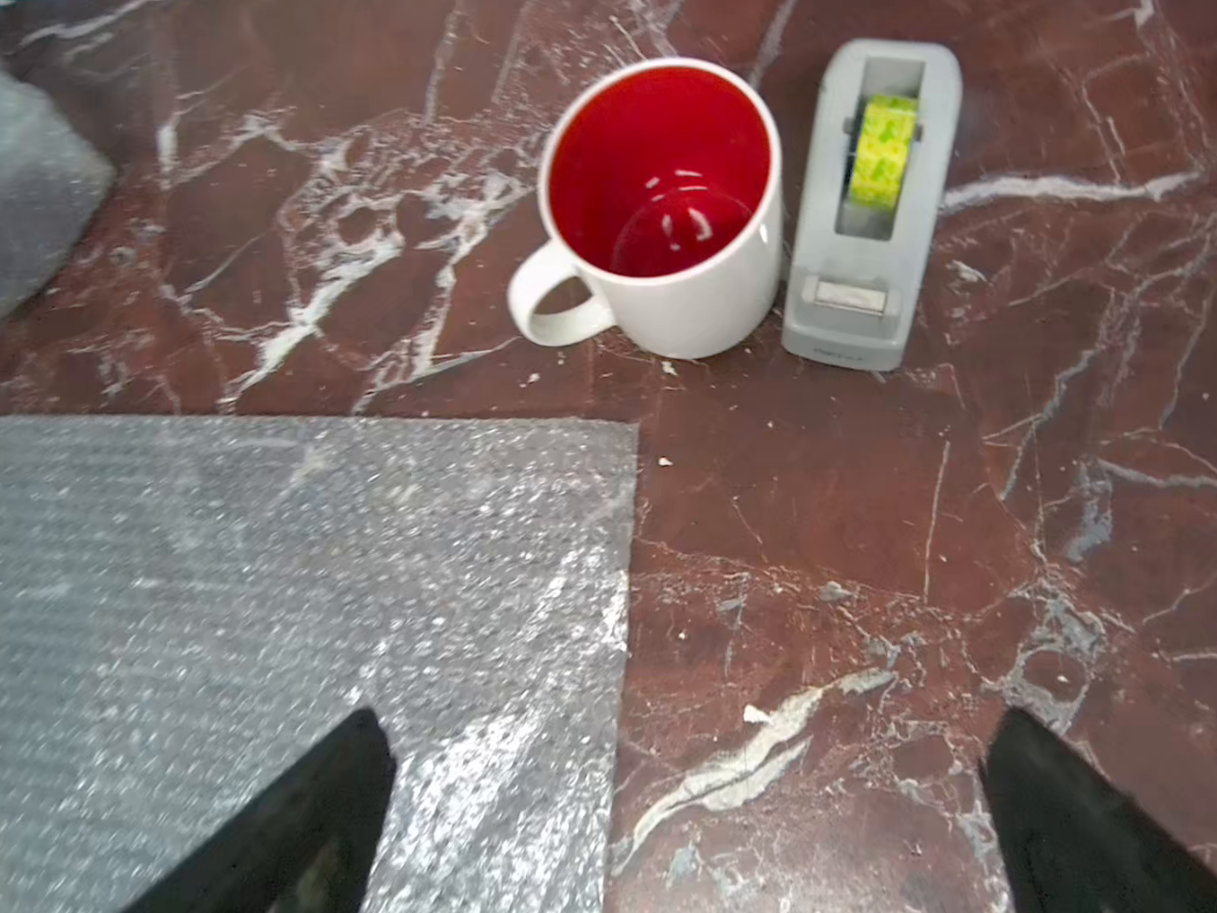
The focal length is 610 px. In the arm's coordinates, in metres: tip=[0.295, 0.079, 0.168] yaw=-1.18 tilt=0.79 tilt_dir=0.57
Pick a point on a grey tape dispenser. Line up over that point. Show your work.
Grey tape dispenser: pixel (848, 302)
Where the gripper would land: (754, 659)
Error right in the picture: about 0.041 m
Error up in the picture: about 0.120 m
Picture right, in the arm's axes = (cos(yaw), sin(yaw)) = (cos(-1.18), sin(-1.18)) = (0.381, -0.925)
Picture up, in the arm's axes = (-sin(yaw), cos(yaw)) = (0.925, 0.381)
Move = error right * picture right + error up * picture up = 0.041 * (0.381, -0.925) + 0.120 * (0.925, 0.381) = (0.127, 0.008) m
Goal = tip + move = (0.295, 0.079) + (0.127, 0.008) = (0.422, 0.087) m
Length of the move = sqrt(0.127^2 + 0.008^2) = 0.127 m
Lined up to begin with (within 0.02 m)? 0.127 >= 0.02, so no
